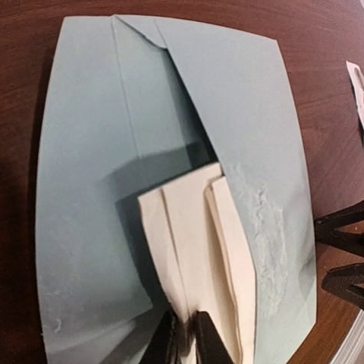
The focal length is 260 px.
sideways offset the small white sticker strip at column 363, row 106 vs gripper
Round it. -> right 0.22 meters
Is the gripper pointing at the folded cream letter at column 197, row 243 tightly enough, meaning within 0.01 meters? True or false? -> false
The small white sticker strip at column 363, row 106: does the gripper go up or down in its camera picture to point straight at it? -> up
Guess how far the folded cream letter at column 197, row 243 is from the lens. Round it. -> 0.09 meters
